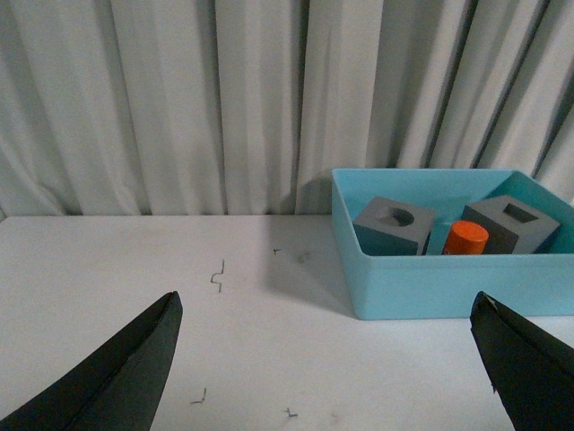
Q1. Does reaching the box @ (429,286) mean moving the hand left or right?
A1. That's right.

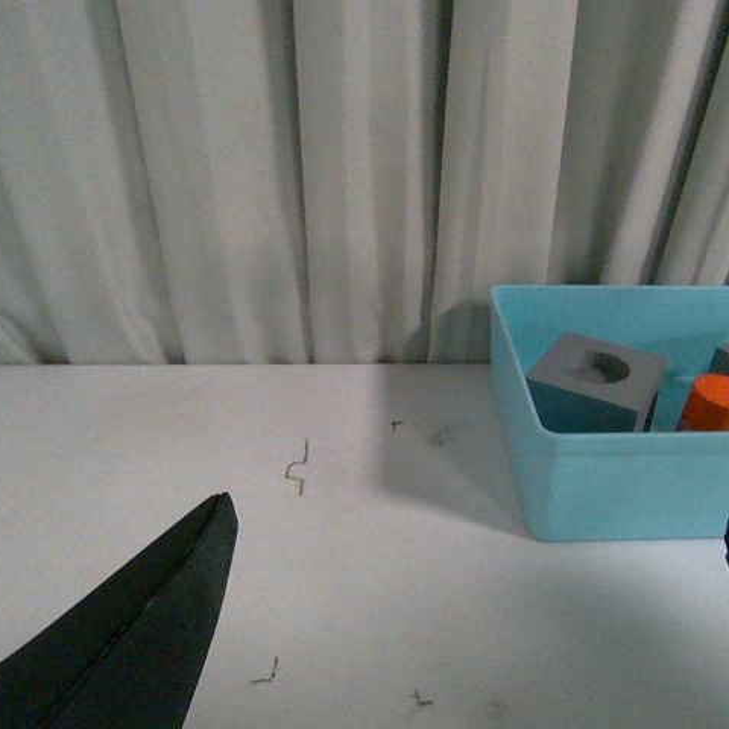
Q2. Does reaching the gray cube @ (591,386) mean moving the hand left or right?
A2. That's right.

